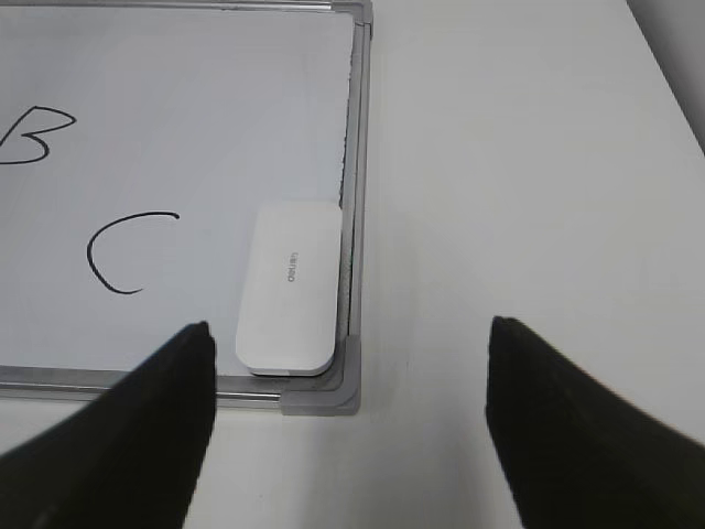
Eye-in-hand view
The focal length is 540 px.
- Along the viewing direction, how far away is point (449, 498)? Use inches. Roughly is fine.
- Roughly 12 in.
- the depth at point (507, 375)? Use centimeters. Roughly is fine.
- Roughly 11 cm.
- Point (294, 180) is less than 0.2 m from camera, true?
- No.
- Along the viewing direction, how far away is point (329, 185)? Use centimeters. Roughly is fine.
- Roughly 43 cm.
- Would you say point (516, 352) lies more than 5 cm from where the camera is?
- Yes.
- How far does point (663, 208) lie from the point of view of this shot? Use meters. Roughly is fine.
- Roughly 0.42 m.
